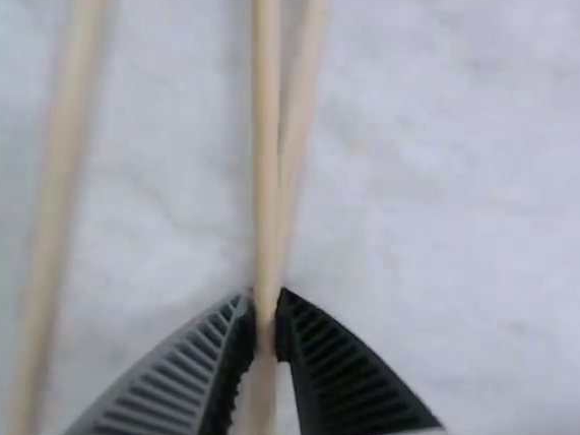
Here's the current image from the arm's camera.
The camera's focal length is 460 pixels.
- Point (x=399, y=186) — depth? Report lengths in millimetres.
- Estimated at 117 millimetres.
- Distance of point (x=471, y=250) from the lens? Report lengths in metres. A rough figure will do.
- Estimated at 0.12 metres.
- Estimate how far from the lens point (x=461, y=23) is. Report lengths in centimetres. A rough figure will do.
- Its depth is about 10 centimetres.
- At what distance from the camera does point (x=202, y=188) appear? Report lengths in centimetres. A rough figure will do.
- It's roughly 12 centimetres from the lens.
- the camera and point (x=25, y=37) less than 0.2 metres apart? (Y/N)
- Y
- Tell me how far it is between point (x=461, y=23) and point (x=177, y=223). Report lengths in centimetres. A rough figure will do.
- About 8 centimetres.
